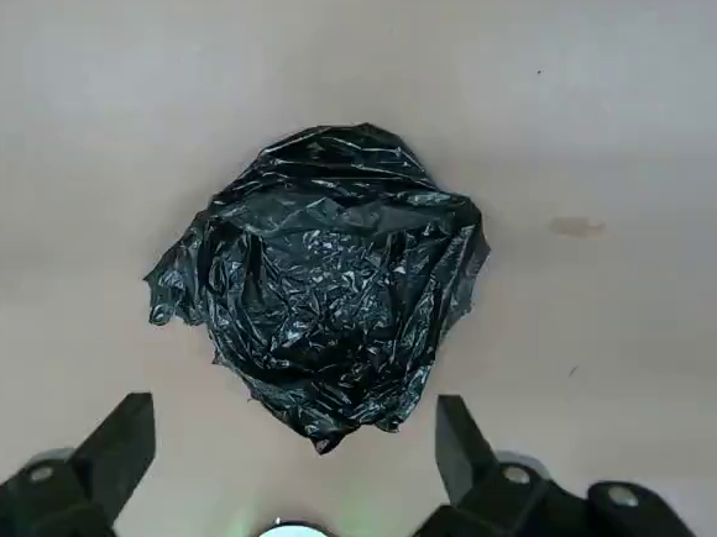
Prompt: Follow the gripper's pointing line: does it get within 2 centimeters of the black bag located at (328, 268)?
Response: no

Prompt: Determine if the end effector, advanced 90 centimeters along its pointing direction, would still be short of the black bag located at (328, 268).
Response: no

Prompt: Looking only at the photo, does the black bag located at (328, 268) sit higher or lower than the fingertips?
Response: higher

